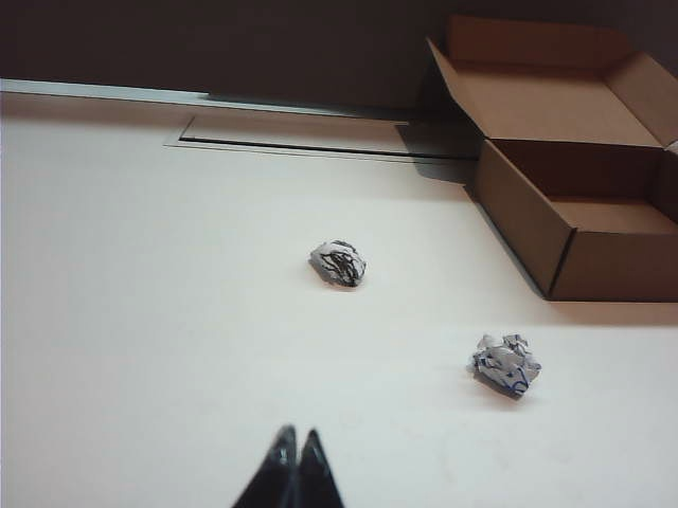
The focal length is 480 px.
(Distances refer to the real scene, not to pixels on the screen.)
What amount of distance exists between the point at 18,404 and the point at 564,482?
285mm

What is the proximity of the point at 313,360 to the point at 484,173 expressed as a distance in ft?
0.943

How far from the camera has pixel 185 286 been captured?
1.135 feet

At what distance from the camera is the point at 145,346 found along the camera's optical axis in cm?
29.5

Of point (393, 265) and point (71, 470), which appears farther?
point (393, 265)

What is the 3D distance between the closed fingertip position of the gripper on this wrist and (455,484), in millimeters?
172

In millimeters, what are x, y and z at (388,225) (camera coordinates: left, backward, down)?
(-37, -443, -27)

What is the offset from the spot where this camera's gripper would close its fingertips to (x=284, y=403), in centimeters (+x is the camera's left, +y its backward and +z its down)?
(2.6, -17.3, 4.5)

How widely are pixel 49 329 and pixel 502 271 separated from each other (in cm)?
32.9

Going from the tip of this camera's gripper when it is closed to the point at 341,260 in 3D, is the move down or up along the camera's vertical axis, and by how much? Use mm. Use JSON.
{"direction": "up", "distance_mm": 34}

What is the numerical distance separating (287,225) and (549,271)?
0.219 meters

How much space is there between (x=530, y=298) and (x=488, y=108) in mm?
257

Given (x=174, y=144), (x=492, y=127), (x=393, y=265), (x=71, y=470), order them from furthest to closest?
(x=174, y=144), (x=492, y=127), (x=393, y=265), (x=71, y=470)

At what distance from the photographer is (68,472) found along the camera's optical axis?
225mm

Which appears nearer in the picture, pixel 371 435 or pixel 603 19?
pixel 371 435

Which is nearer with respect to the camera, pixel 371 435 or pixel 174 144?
pixel 371 435

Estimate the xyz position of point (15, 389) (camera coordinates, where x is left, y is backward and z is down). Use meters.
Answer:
(0.180, -0.261, 0.073)

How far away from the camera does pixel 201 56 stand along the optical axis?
63.8 cm

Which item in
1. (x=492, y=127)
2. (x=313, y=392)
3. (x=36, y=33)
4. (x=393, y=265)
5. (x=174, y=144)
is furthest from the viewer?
(x=36, y=33)

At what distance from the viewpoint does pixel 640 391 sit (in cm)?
29.9

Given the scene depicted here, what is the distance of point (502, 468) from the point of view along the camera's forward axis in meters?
0.246

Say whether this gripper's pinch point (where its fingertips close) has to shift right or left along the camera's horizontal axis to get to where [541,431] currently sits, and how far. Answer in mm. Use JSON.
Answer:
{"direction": "right", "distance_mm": 117}

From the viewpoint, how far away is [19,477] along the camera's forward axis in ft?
0.725

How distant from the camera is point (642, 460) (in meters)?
0.257

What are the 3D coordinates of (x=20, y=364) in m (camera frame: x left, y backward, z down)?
(0.187, -0.276, 0.063)

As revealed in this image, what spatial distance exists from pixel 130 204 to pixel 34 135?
21.4 centimetres

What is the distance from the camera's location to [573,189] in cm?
52.4
